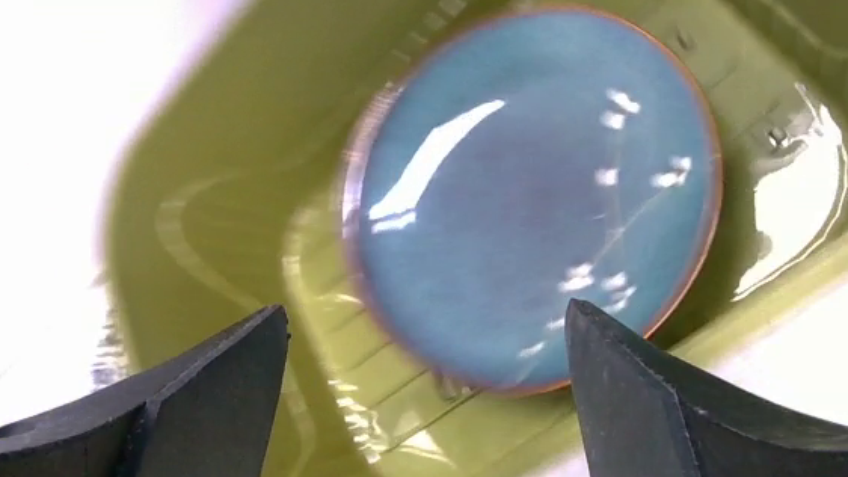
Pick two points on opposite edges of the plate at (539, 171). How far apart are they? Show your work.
Real size ~ 21.9 cm
Edges: (364, 300), (702, 94)
Apparent size = sqrt((702 - 364)**2 + (300 - 94)**2) = 396 px
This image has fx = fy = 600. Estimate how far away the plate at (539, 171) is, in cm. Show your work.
Depth = focal length * real size / apparent size = 600 * 21.9 / 396 = 33.2 cm
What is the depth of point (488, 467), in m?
0.362
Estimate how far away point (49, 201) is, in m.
0.566
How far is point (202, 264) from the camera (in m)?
0.403
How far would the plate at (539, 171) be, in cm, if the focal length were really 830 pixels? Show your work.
Depth = focal length * real size / apparent size = 830 * 21.9 / 396 = 45.9 cm
